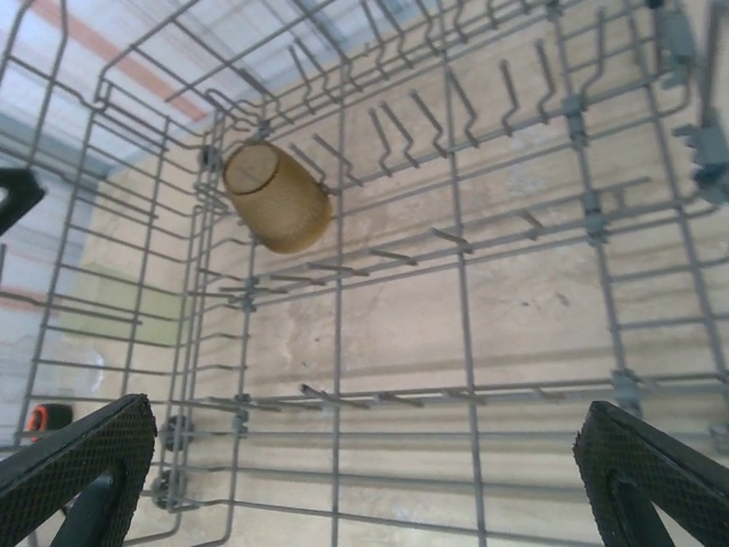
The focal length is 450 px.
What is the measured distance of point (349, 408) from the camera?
0.38 meters

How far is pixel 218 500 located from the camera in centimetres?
40.2

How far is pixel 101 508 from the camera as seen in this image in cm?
8.0

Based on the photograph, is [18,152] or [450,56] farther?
[18,152]

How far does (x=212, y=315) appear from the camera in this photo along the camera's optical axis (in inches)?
20.13

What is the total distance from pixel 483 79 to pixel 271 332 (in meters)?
0.31

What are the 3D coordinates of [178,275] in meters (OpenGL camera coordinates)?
(-0.238, -0.006, -0.579)

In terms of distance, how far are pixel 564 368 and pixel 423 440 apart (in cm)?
11.4

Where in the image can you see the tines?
(334, 153)

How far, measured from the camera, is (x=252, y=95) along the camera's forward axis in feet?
2.06

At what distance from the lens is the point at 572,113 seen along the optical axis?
296mm

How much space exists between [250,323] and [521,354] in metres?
0.28

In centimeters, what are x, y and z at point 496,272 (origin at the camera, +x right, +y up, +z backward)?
(10.2, -0.2, -34.0)

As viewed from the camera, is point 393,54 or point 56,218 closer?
point 393,54

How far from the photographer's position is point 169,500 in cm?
41.2

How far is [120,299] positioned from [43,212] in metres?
0.43

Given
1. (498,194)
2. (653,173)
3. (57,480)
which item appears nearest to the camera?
(57,480)

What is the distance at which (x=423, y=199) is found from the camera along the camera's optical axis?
39.8 centimetres
